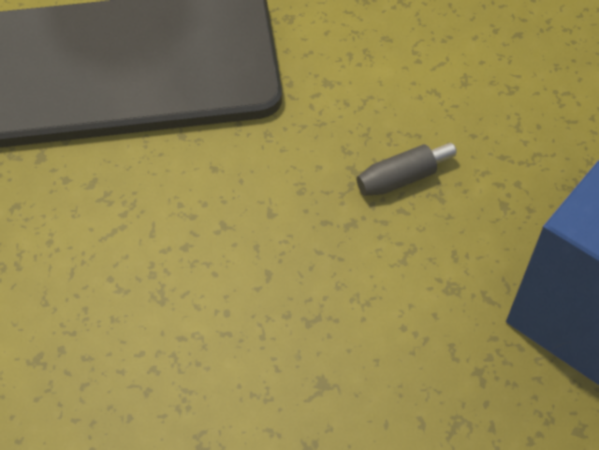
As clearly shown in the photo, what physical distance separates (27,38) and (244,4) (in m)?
0.092

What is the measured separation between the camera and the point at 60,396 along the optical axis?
27.7cm

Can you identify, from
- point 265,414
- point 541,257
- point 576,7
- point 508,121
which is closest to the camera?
point 541,257

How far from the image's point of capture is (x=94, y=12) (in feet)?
1.201

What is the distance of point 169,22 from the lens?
0.362m

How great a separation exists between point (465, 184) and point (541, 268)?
0.074 meters

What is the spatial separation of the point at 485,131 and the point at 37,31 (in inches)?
7.44

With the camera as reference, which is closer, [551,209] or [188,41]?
[551,209]

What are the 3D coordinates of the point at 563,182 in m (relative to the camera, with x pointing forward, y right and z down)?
(0.323, 0.099, -0.016)

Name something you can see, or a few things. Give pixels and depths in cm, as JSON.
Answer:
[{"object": "plug", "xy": [402, 169], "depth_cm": 31.3}]

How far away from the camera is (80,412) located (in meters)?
0.274

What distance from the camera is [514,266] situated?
0.992 ft

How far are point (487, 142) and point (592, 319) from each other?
100 mm

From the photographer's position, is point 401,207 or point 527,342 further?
point 401,207

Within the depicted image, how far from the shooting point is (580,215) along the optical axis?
0.243 m

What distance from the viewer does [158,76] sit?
345 mm

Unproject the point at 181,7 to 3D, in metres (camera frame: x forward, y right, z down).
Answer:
(0.367, -0.050, -0.092)

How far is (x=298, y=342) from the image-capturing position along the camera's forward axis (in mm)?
287
